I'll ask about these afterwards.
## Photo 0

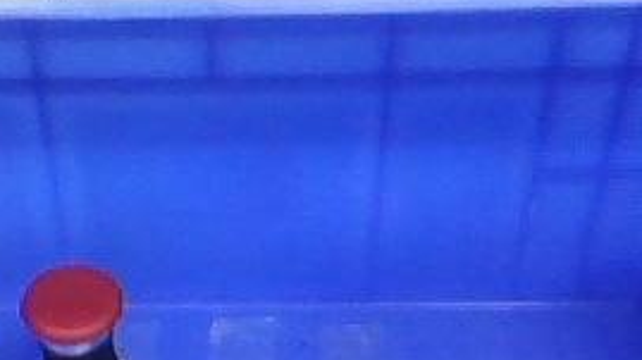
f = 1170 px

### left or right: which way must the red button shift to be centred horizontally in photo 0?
right

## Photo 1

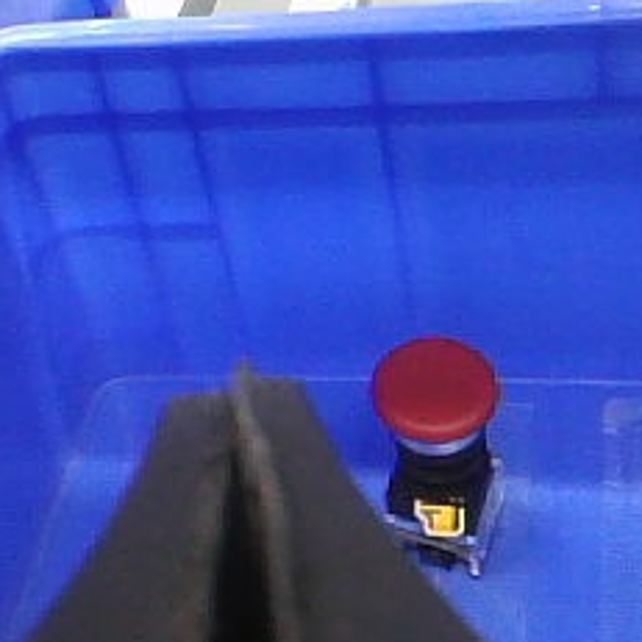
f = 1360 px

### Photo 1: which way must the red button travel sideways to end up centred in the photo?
left

